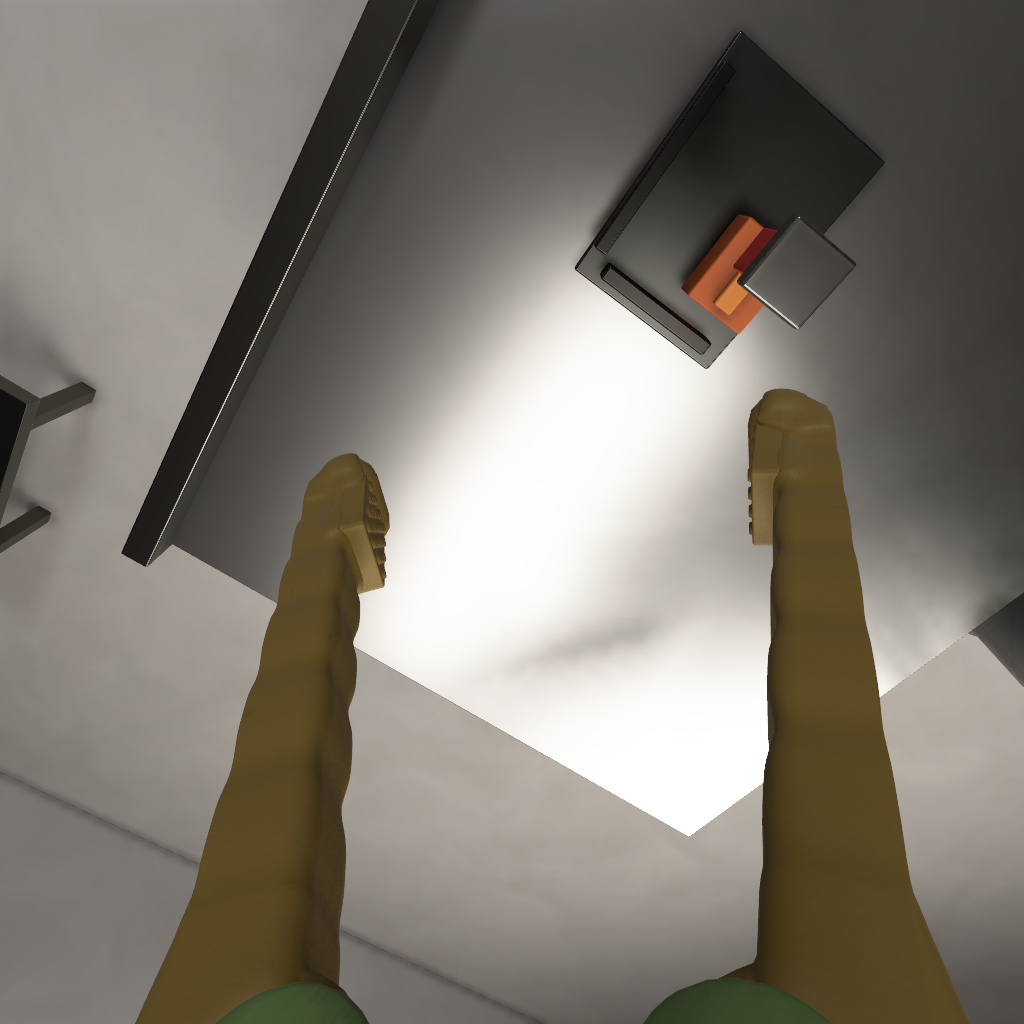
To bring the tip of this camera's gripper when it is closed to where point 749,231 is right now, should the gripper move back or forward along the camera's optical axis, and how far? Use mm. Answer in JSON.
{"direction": "forward", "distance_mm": 314}

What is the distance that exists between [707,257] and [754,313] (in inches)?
2.40

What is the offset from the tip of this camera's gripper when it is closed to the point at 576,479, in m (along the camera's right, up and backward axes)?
(0.053, 0.020, -0.477)

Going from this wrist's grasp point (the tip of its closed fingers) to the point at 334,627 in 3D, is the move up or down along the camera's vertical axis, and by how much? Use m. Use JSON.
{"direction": "down", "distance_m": 0.033}

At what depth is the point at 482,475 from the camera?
2.153ft

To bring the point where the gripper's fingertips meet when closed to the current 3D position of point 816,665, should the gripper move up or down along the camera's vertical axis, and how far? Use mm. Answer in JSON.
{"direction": "down", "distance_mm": 32}

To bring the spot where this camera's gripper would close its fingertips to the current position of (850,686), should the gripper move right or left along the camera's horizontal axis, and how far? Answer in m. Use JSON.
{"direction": "right", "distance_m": 0.027}

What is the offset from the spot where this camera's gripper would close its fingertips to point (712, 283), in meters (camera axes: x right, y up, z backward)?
(0.146, 0.168, -0.333)

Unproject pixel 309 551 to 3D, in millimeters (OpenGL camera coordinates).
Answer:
(-43, -8, -137)

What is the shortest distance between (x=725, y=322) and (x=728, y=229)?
0.244ft

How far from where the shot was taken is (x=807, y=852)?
0.192ft

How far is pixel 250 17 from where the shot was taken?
1241 millimetres

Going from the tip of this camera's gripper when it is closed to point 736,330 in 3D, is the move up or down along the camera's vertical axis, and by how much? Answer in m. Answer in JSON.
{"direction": "up", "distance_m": 0.135}

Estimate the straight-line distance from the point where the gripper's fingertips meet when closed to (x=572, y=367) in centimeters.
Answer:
44.4

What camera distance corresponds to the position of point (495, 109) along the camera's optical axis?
508mm

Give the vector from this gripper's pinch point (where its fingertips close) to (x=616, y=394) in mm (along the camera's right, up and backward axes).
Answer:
(87, 99, -433)

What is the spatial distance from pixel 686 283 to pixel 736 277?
0.163ft

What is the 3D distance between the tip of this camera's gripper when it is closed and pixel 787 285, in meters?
0.24

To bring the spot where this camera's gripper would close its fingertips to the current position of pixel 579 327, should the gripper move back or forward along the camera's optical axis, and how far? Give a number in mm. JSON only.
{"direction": "forward", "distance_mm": 408}

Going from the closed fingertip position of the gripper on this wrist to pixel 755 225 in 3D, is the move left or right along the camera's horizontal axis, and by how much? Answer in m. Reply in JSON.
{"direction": "right", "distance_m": 0.172}
